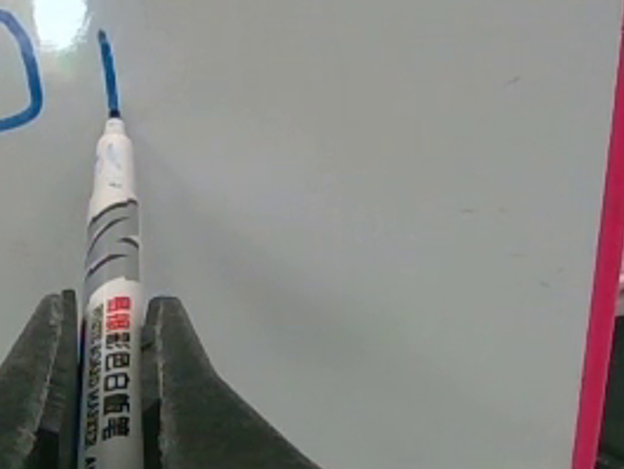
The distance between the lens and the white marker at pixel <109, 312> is 13.9 centimetres.
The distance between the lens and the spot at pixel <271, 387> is 23.4 centimetres.
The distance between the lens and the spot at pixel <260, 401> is 23.6 centimetres.
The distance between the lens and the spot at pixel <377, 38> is 19.2 centimetres.
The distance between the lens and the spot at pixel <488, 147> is 20.6 centimetres.
